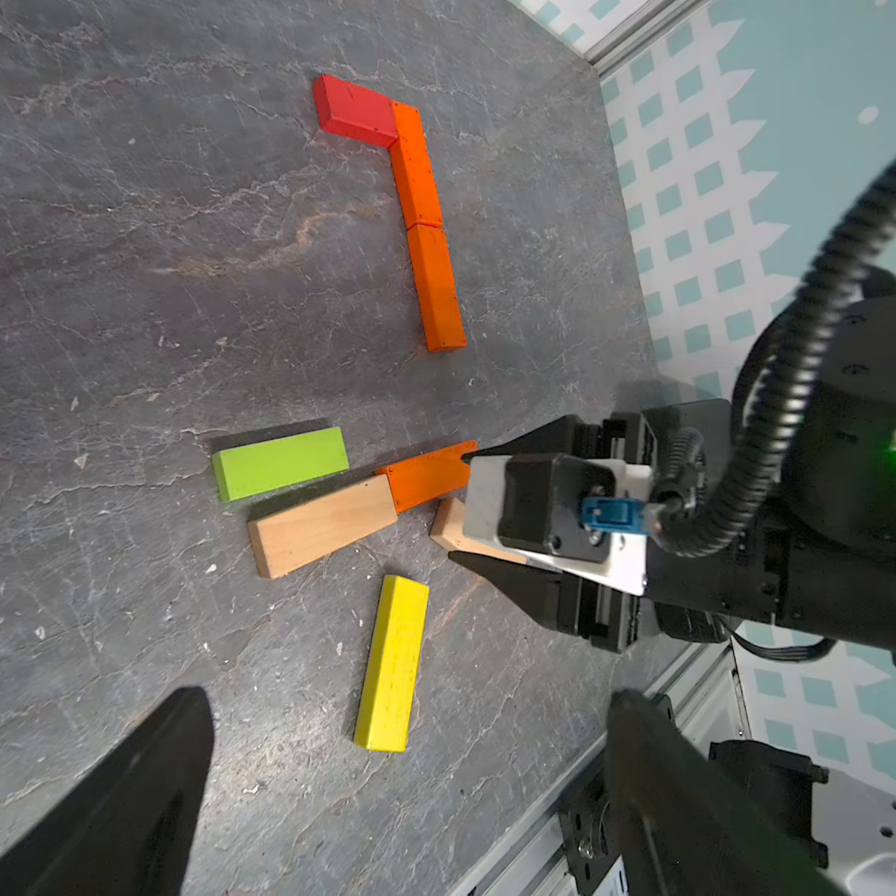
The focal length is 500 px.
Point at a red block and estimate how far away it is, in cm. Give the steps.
Position in the image: (354, 112)
Endpoints: (314, 100), (396, 122)
Apparent size = sqrt((396 - 314)^2 + (122 - 100)^2) = 85 px
Real size ≈ 6.2 cm
Distance = focal length * real size / apparent size = 500 * 6.2 / 85 = 36.5 cm
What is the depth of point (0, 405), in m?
0.206
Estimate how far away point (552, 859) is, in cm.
37.5
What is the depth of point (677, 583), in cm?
22.3
